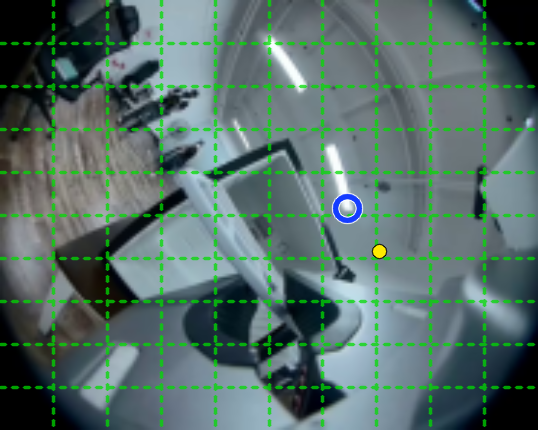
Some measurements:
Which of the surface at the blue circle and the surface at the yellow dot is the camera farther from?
The surface at the yellow dot.
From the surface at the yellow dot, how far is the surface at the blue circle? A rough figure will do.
1.4 m.
